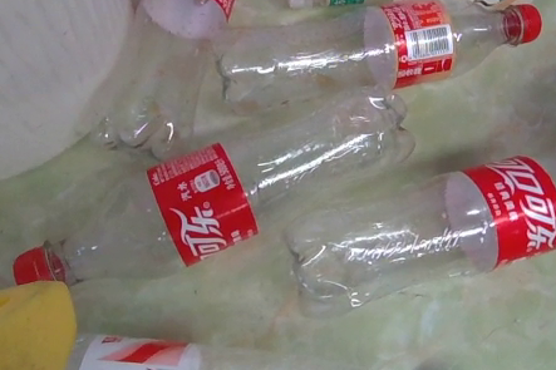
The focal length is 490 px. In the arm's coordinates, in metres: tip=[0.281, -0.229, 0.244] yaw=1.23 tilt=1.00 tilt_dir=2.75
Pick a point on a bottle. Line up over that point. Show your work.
Bottle: pixel (201, 202)
Spot straight below the gripper: (283, 350)
Error right in the picture ≈ -0.050 m
Error up in the picture ≈ 0.069 m
Picture right, in the arm's axes = (cos(yaw), sin(yaw)) = (cos(1.23), sin(1.23)) = (0.334, 0.942)
Picture up, in the arm's axes = (-sin(yaw), cos(yaw)) = (-0.942, 0.334)
Move = error right × picture right + error up × picture up = -0.050 × (0.334, 0.942) + 0.069 × (-0.942, 0.334) = (-0.082, -0.024) m
Goal = tip + move = (0.281, -0.229) + (-0.082, -0.024) = (0.199, -0.253) m
Length of the move = √((-0.082)² + (-0.024)²) = 0.085 m
Lined up to begin with (within 0.02 m)? 0.085 ≥ 0.02, so no
